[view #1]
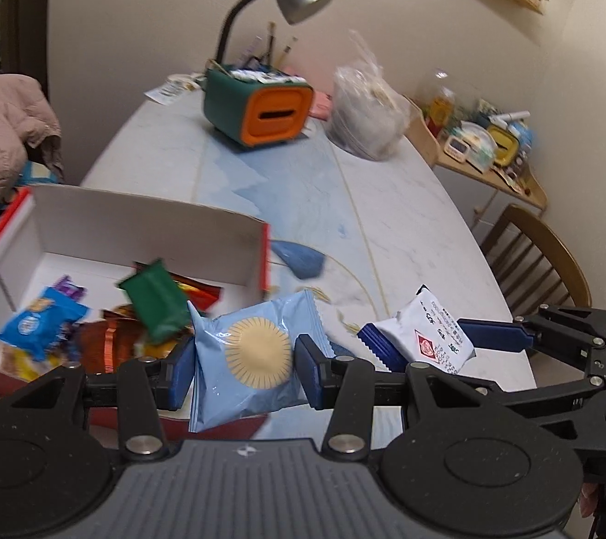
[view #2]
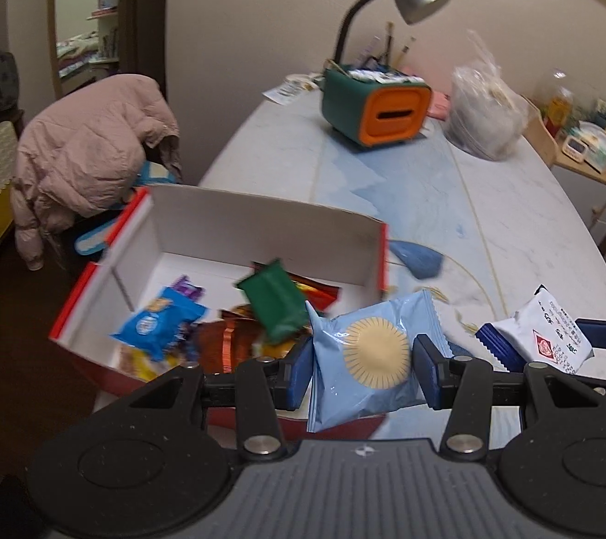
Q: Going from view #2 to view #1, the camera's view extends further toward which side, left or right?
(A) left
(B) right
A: (B) right
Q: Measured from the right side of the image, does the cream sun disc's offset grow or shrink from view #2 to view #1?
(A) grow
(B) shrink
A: (A) grow
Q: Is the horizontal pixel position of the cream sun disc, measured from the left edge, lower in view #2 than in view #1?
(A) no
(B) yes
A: (A) no
